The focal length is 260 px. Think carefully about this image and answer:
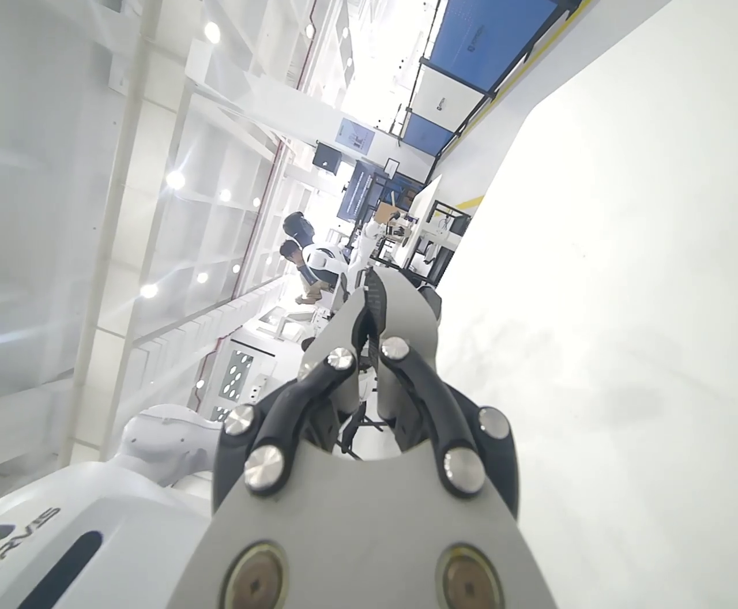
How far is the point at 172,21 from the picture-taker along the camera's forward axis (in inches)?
95.87

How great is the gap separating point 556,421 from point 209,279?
5337 millimetres

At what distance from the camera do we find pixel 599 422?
196mm

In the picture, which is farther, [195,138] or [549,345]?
[195,138]

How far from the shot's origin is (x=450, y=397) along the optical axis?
0.07m

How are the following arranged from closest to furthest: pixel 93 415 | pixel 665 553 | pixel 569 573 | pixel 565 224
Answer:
pixel 665 553
pixel 569 573
pixel 565 224
pixel 93 415

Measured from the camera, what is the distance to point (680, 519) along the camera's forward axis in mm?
137

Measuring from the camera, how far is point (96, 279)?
9.277 feet

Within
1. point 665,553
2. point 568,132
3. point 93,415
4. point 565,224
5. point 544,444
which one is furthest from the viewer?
point 93,415

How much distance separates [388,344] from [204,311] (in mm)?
5584

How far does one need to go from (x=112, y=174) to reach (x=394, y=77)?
13.878ft

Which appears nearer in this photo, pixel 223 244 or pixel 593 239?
pixel 593 239

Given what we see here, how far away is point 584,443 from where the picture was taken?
20.0 cm

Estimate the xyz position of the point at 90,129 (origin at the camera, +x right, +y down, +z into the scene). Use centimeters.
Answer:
(-273.5, -144.0, 234.9)

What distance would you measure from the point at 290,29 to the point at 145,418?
503.9cm

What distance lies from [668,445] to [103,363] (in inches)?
186.33

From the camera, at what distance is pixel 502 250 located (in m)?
0.43

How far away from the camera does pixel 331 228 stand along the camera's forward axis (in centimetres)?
503.5

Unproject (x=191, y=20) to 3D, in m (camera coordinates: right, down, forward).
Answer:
(-1.871, -2.540, 2.446)

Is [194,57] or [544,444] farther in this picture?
[194,57]

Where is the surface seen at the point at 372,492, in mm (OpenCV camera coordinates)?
(-3, 44, 54)

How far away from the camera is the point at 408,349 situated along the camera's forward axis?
0.09m

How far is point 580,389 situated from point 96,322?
14.856 feet
